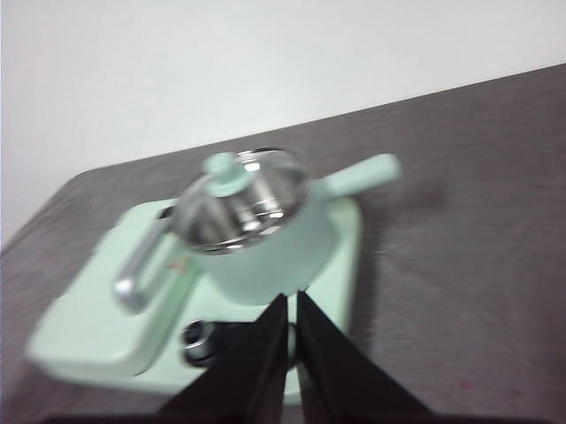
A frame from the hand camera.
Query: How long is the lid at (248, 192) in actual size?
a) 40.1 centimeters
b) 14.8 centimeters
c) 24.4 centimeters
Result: b) 14.8 centimeters
